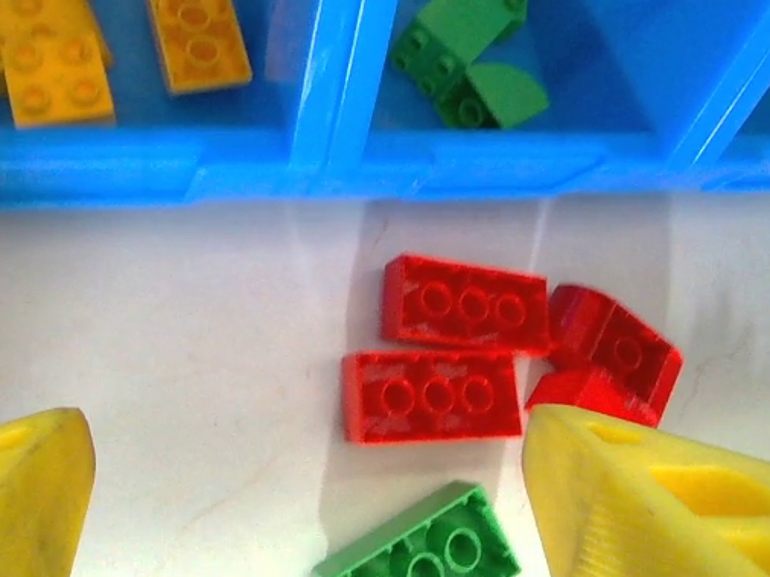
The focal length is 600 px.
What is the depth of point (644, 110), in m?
0.241
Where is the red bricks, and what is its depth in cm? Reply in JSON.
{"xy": [434, 395], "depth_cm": 22.0}
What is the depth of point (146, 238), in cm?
23.1
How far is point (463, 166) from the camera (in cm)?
21.7
